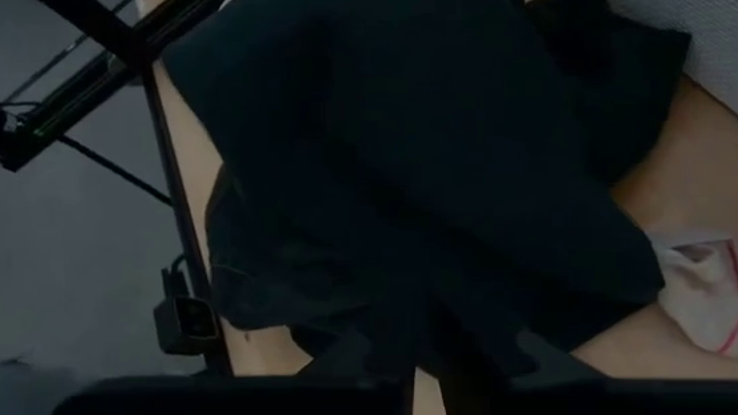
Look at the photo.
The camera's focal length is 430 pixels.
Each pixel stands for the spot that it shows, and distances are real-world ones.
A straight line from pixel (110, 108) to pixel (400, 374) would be 0.746 meters long.
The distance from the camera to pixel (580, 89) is 0.272 meters.
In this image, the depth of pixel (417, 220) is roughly 0.251 meters.
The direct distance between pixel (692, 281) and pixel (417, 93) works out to 0.207 meters.
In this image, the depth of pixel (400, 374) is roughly 0.060 meters.
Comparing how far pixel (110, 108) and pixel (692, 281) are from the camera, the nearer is pixel (692, 281).
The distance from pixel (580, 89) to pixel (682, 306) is 0.151 meters.
